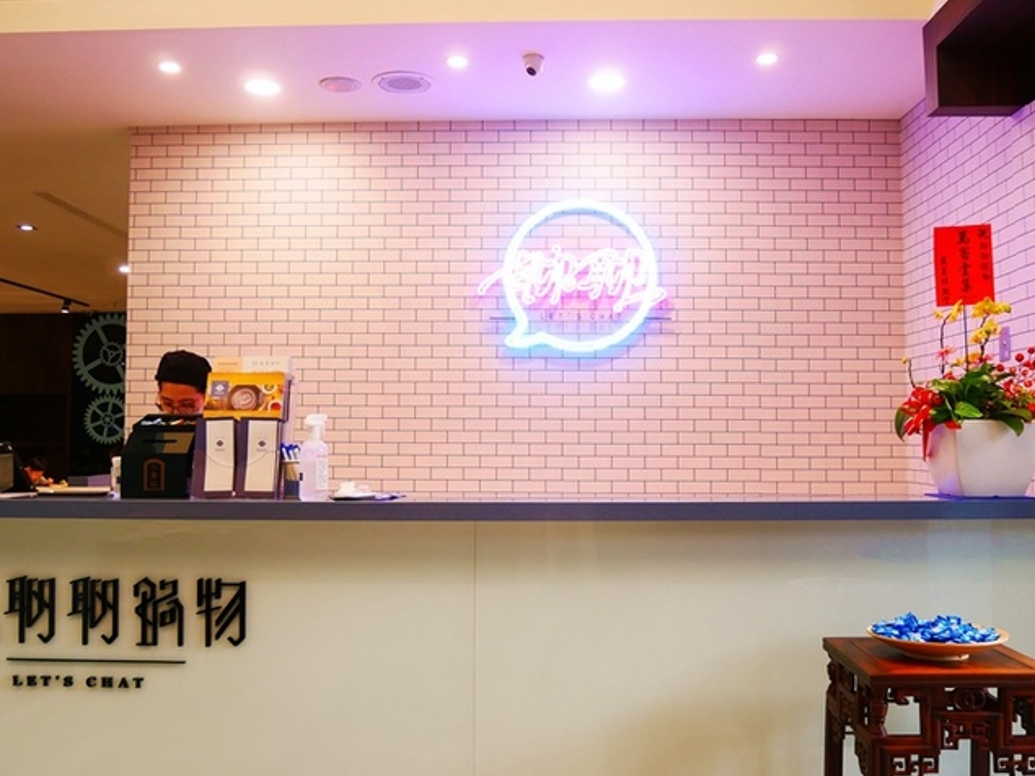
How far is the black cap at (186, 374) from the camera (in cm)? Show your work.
Opposite edges: (158, 364), (209, 375)
Actual span ≈ 17.2 cm
Span in pixels = sqrt((209 - 158)^2 + (375 - 364)^2) = 52 px
Focal length ≈ 960 px
Depth = focal length * actual span / span in pixels = 960 * 17.2 / 52 = 317.5 cm
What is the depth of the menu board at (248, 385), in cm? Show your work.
Opposite edges: (206, 389), (292, 389)
Actual span ≈ 23.8 cm
Span in pixels = 292 - 206 = 86 px
Depth = focal length * actual span / span in pixels = 960 * 23.8 / 86 = 265.7 cm
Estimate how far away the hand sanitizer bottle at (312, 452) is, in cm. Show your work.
Opposite edges: (313, 413), (314, 501)
Actual span ≈ 22.8 cm
Span in pixels = sqrt((314 - 313)^2 + (501 - 413)^2) = 88 px
Depth = focal length * actual span / span in pixels = 960 * 22.8 / 88 = 248.7 cm
